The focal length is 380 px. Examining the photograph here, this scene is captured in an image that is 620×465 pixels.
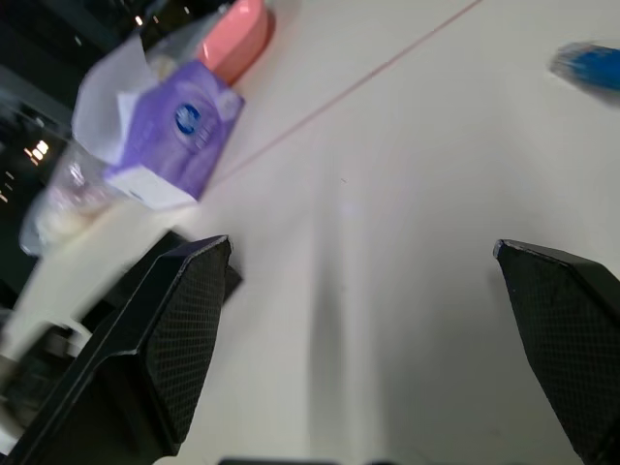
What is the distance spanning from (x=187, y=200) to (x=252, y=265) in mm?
145

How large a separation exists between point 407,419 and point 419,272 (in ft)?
0.167

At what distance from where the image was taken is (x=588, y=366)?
0.067 m

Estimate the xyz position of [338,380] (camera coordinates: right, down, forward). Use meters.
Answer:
(0.012, 0.055, 0.142)

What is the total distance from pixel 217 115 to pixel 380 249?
26.0 centimetres

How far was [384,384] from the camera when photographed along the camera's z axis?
0.130 meters

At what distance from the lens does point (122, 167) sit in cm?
32.3

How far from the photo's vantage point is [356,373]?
13.9cm

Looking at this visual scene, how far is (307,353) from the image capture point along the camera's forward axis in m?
0.157

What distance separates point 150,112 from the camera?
32.6 centimetres

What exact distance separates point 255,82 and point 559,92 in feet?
0.956

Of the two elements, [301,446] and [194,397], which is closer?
[194,397]

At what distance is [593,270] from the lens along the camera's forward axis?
0.073 m

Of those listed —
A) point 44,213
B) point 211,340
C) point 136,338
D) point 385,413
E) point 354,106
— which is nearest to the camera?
point 136,338

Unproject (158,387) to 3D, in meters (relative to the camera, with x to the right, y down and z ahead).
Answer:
(-0.024, 0.025, 0.062)

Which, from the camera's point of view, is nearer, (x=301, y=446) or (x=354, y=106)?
(x=301, y=446)

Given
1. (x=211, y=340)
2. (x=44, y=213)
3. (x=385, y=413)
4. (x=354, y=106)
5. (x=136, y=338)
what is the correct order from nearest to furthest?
(x=136, y=338), (x=211, y=340), (x=385, y=413), (x=354, y=106), (x=44, y=213)

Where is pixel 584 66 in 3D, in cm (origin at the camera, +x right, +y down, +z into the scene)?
(10.8, -6.4, 14.6)

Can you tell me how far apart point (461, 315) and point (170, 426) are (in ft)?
0.307

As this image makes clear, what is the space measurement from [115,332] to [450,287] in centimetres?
10.6

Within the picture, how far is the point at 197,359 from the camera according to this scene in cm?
7.7

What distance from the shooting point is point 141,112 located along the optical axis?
1.106ft
